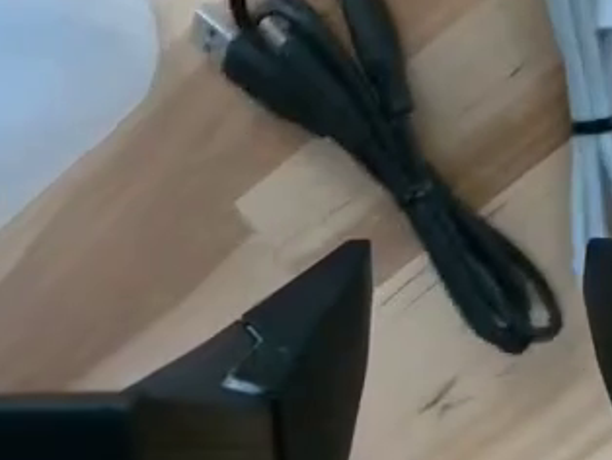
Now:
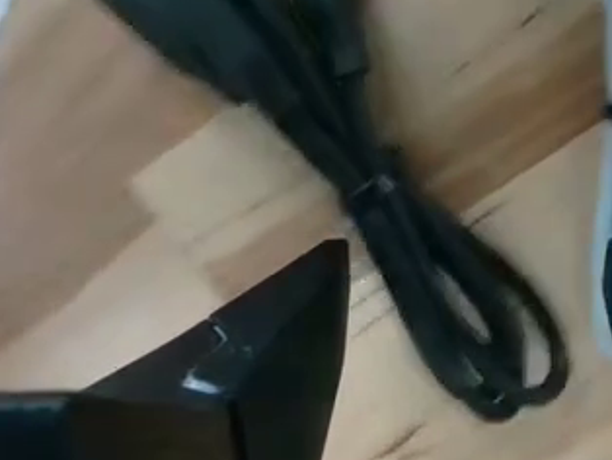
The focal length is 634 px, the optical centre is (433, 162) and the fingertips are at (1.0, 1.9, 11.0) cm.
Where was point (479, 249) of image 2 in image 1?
[495, 234]
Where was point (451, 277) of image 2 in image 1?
[476, 255]
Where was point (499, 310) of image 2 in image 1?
[512, 278]
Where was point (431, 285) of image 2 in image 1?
[465, 260]
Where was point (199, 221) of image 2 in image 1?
[287, 229]
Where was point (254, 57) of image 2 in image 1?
[339, 104]
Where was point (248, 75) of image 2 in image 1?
[332, 117]
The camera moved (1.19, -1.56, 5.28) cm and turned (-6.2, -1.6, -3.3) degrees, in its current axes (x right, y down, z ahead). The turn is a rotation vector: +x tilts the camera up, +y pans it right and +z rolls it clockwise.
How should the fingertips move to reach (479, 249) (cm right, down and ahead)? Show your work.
In image 1: (495, 234)
Lens distortion: small
Without the rotation = (495, 234) rotated by (6.2, 1.6, 3.3) degrees = (510, 169)
Parallax in y = 169 − 249 = -80 px
Pixels from centre = 169 − 162 = 7 px
Depth = (focal length × move down − pixels from centre × move ahead) ÷ parallax = (634 × (-1.56) − 7 × 5.28) ÷ (-80) = (-989.04 − 36.96) ÷ (-80) = -1026 ÷ (-80) = 12.8 cm
Right of the camera = (x − centre x) × depth ÷ focal length = (479 − 433) × 12.8 ÷ 634 = 0.9 cm
Down from the camera = (y − centre y) × depth ÷ focal length = (249 − 162) × 12.8 ÷ 634 = 1.8 cm
From the fingertips = (right, down, depth) − fingertips = (0.9, 1.8, 12.8) − (1.0, 1.9, 11.0) = (-0.1, -0.1, 1.8) cm
Between the fingers? no
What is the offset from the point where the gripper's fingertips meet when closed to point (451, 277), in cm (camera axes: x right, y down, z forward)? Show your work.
In image 1: (476, 255)
Lens distortion: small
Without the rotation = (476, 255) rotated by (6.2, 1.6, 3.3) degrees = (490, 189)
Parallax in y = 189 − 277 = -88 px
Pixels from centre = 189 − 162 = 27 px
Depth = (focal length × move down − pixels from centre × move ahead) ÷ parallax = (634 × (-1.56) − 27 × 5.28) ÷ (-88) = (-989.04 − 142.56) ÷ (-88) = -1131.6 ÷ (-88) = 12.9 cm
Right of the camera = (x − centre x) × depth ÷ focal length = (451 − 433) × 12.9 ÷ 634 = 0.4 cm
Down from the camera = (y − centre y) × depth ÷ focal length = (277 − 162) × 12.9 ÷ 634 = 2.3 cm
From the fingertips = (right, down, depth) − fingertips = (0.4, 2.3, 12.9) − (1.0, 1.9, 11.0) = (-0.6, 0.4, 1.9) cm
Between the fingers? no
